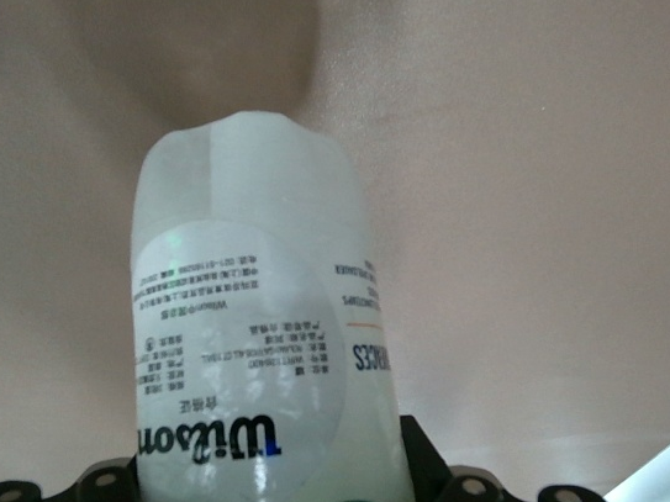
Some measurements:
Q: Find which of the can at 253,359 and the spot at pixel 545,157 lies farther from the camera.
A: The spot at pixel 545,157.
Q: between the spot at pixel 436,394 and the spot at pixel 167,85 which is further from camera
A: The spot at pixel 436,394.
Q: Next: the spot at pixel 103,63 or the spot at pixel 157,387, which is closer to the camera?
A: The spot at pixel 157,387.
